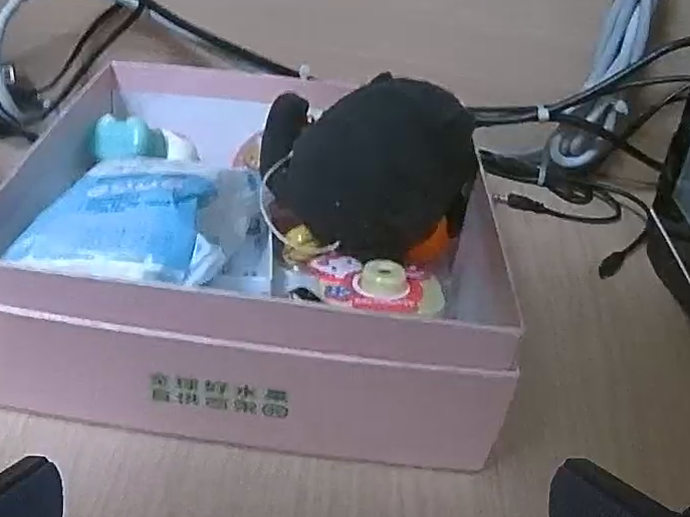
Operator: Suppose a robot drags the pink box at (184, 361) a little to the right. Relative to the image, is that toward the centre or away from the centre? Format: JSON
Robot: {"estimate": "toward the centre"}
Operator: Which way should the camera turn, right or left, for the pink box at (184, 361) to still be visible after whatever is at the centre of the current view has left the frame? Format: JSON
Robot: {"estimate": "left"}
